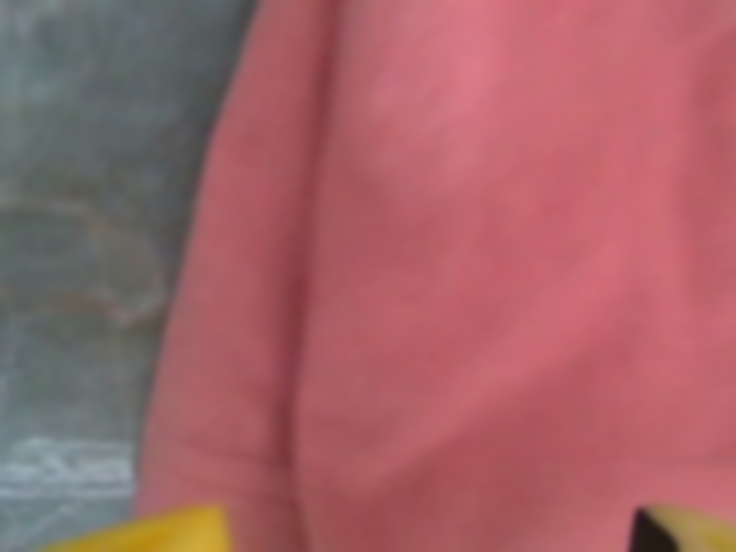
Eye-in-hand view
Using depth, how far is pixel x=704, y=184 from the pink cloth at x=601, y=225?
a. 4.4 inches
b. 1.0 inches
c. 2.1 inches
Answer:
b
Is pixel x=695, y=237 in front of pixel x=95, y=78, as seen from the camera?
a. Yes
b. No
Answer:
b
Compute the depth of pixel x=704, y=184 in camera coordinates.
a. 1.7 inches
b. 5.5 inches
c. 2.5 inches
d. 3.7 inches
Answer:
b
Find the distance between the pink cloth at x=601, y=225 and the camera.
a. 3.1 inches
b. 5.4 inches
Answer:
b
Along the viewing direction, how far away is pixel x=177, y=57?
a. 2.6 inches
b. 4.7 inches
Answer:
b
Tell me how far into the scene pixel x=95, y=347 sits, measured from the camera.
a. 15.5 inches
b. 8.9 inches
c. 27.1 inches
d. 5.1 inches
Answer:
d
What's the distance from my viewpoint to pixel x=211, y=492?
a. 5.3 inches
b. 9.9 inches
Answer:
a
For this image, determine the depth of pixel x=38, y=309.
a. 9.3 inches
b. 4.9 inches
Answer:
b
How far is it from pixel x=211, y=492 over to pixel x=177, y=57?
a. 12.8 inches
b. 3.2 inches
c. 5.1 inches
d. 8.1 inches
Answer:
b
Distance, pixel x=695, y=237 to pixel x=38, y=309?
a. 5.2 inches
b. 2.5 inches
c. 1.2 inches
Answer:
a
